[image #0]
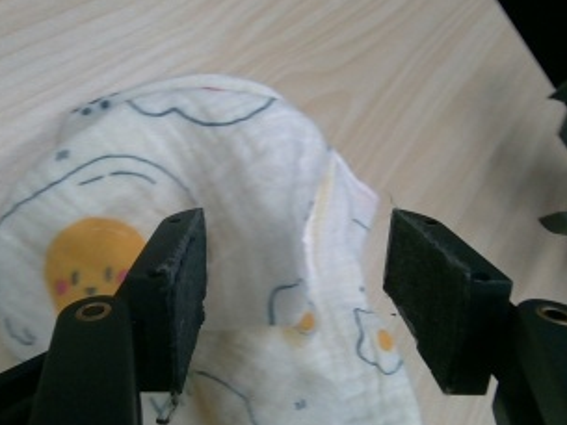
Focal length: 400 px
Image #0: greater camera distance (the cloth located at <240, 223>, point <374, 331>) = point <374, 331>
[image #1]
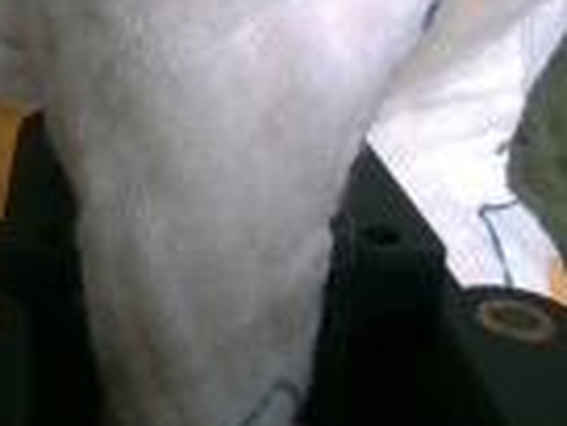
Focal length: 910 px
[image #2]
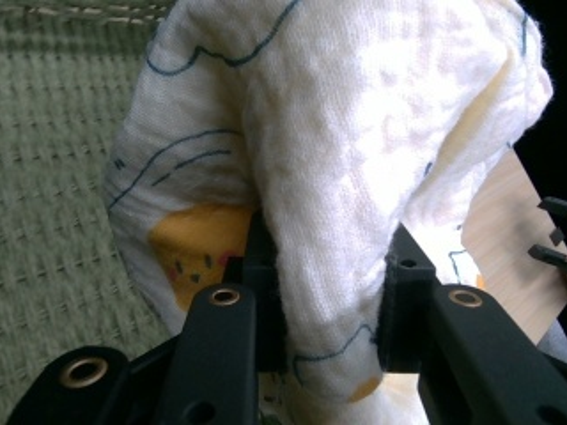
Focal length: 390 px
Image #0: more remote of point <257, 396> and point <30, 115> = point <30, 115>
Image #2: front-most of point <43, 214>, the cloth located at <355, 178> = the cloth located at <355, 178>
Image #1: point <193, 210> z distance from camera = 3 in
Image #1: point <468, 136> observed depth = 5 in
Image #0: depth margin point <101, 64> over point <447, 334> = 3 in
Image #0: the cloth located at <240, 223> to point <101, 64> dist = 4 in
